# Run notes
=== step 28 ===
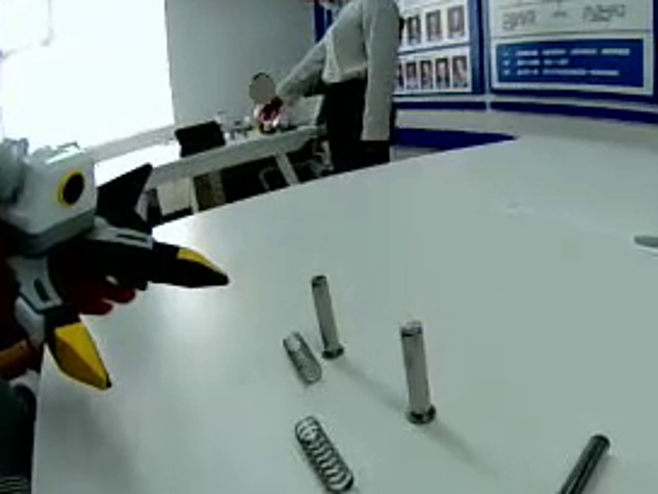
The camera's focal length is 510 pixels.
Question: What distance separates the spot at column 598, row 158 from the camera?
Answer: The camera is 93.7 cm from the spot at column 598, row 158.

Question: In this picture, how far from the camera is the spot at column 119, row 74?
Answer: About 404.5 cm.

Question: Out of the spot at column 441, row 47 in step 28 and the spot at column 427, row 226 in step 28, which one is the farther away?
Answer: I think the spot at column 441, row 47 in step 28.

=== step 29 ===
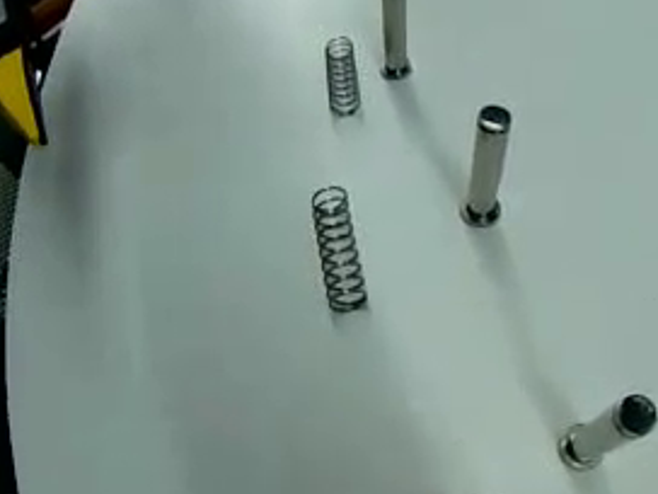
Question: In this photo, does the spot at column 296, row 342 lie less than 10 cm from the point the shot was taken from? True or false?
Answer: False

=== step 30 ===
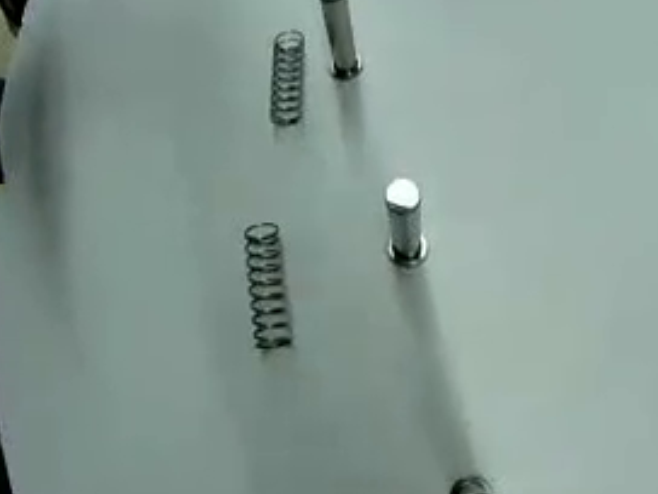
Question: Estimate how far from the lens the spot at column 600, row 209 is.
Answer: That's 20.7 cm.

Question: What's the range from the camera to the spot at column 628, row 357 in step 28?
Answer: Roughly 28.3 cm.

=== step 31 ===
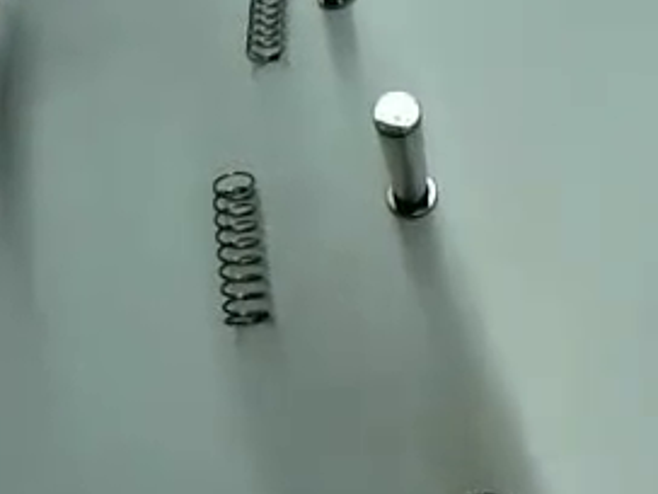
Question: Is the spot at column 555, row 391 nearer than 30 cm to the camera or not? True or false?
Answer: True

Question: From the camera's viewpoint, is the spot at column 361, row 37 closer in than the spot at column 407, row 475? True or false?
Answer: False

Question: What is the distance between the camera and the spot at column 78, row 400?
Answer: Close to 18.7 cm.

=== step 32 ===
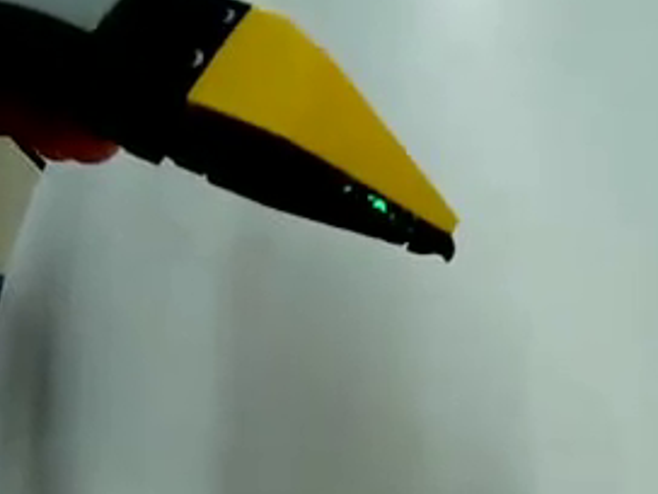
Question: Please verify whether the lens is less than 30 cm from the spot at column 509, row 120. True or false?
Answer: True

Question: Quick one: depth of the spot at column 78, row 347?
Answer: 17.1 cm, roughly.

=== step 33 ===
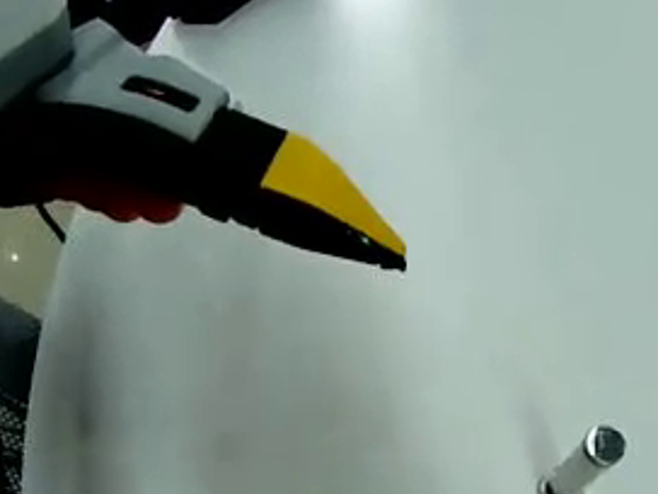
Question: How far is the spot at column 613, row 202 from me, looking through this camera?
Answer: It's about 23.9 cm away.

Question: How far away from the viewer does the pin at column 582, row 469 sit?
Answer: Its depth is about 11.9 cm.

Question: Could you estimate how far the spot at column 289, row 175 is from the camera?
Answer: The camera is 13.7 cm from the spot at column 289, row 175.

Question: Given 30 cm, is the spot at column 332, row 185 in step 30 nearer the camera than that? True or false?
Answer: True

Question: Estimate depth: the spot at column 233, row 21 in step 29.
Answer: That's 32.2 cm.

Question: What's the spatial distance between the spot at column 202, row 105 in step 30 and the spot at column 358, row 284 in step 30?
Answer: About 13.2 cm apart.

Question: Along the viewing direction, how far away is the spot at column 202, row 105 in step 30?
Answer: Close to 26.3 cm.

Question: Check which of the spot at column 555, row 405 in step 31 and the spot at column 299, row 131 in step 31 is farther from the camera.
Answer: The spot at column 299, row 131 in step 31, it's more distant.

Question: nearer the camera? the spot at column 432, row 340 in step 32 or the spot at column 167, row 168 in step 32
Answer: The spot at column 432, row 340 in step 32 is closest.

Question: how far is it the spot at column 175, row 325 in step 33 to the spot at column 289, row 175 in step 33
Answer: I'd say 12.6 cm.

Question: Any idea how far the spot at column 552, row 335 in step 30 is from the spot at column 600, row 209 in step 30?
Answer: Around 6.4 cm, point to point.

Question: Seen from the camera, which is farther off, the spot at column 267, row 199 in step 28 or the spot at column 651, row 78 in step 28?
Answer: The spot at column 651, row 78 in step 28.

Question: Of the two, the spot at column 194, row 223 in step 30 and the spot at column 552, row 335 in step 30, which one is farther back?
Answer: It would be the spot at column 194, row 223 in step 30.

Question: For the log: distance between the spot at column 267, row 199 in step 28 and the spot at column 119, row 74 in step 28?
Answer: About 387.2 cm, straight-line.

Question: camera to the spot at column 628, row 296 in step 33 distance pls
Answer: It's 20.1 cm away.

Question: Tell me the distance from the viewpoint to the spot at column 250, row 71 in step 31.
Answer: 20.5 cm from the camera.

